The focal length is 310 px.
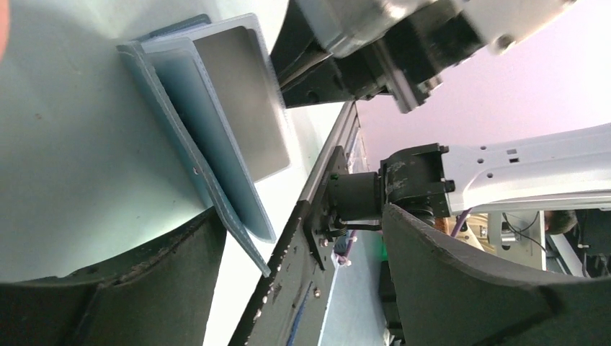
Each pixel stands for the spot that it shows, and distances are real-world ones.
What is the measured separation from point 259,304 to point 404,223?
163 mm

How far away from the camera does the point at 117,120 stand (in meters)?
0.140

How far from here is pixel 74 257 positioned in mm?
118

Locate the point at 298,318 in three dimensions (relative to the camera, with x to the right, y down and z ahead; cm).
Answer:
(-0.8, 13.6, 29.1)

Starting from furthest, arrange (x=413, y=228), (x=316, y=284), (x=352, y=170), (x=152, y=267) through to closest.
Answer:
(x=352, y=170), (x=316, y=284), (x=413, y=228), (x=152, y=267)

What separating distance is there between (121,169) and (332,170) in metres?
0.304

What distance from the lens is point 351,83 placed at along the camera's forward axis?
0.131 meters

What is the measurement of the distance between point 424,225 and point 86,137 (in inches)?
5.48

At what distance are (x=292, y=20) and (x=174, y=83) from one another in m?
0.061

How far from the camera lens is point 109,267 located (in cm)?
7.6

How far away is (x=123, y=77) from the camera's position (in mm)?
146

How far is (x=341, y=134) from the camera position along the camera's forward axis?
52.2cm

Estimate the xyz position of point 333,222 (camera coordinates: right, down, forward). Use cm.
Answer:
(3.2, 5.9, 38.2)

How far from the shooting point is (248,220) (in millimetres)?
152

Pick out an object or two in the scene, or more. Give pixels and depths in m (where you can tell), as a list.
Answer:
- card holder (180,144)
- black base rail (288,288): 0.283 m

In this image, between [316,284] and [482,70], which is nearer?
[316,284]

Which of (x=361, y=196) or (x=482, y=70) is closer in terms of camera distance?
(x=361, y=196)

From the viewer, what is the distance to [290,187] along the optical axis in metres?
0.316
